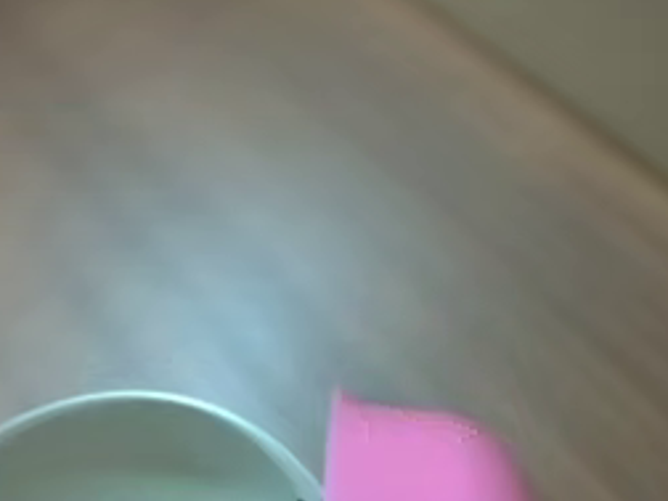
<question>In this picture, how far from the camera is the point at (x=637, y=348)?</question>
<answer>About 0.396 m.</answer>
<question>What distance separates the point at (x=88, y=306) from the camera?</question>
<answer>About 0.458 m.</answer>
<question>How far is the point at (x=393, y=369) from where the picture was taken?</question>
<answer>About 0.409 m.</answer>
<question>Length of the straight line joining the point at (x=88, y=306) and the point at (x=258, y=303)?</question>
<answer>About 0.093 m.</answer>
<question>I wonder if the point at (x=589, y=33) is further away from the camera than the point at (x=173, y=444). Reply YES or NO.</question>
<answer>YES.</answer>
<question>Estimate depth: the point at (x=258, y=303).</question>
<answer>About 0.443 m.</answer>
<question>Guess how far the point at (x=64, y=311) is from the lens.</question>
<answer>About 0.458 m.</answer>
